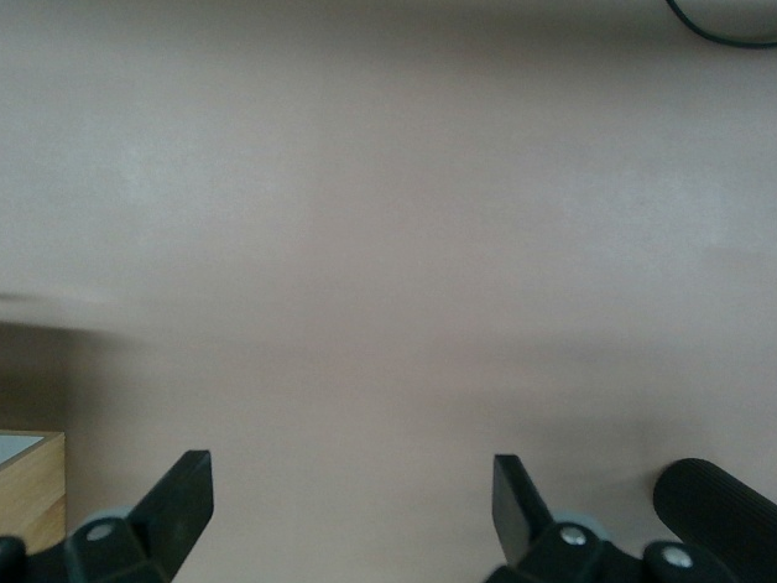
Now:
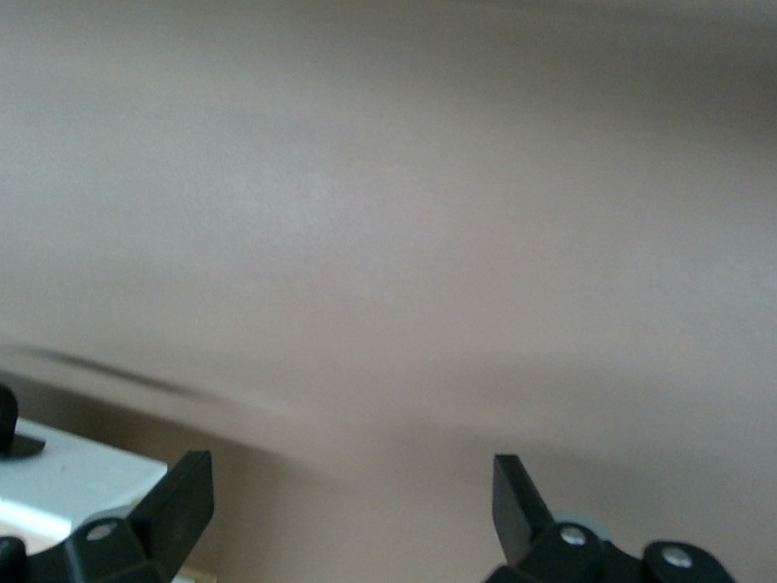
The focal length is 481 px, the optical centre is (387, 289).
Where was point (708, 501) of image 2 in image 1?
[391, 309]
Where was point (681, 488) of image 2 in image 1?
[373, 303]
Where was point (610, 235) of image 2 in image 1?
[301, 138]
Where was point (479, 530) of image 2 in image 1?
[246, 358]
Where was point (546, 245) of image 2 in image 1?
[258, 150]
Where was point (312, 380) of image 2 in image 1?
[107, 273]
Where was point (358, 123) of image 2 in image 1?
[107, 74]
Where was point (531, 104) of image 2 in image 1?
[232, 49]
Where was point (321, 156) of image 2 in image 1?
[83, 103]
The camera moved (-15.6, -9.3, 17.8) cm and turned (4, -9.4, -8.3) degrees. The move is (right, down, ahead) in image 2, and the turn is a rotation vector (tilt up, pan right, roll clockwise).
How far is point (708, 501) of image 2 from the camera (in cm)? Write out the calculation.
In image 1: (391, 309)
Lens distortion: small
Without the rotation = (391, 309) rotated by (-4, 9.4, 8.3) degrees = (465, 349)
Disparity in x = 465 - 708 = -243 px
Pixels from centre = 465 - 387 = 78 px
Depth = (focal length * move right - pixels from centre * move ahead) / disparity = (481 * (-15.6) - 78 * 17.8) / (-243) = (-7503.6 - 1388.4) / (-243) = -8892 / (-243) = 36.6 cm
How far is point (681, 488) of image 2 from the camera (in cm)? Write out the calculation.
In image 1: (373, 303)
Lens distortion: small
Without the rotation = (373, 303) rotated by (-4, 9.4, 8.3) degrees = (448, 341)
Disparity in x = 448 - 681 = -233 px
Pixels from centre = 448 - 387 = 61 px
Depth = (focal length * move right - pixels from centre * move ahead) / disparity = (481 * (-15.6) - 61 * 17.8) / (-233) = (-7503.6 - 1085.8) / (-233) = -8589.4 / (-233) = 36.9 cm
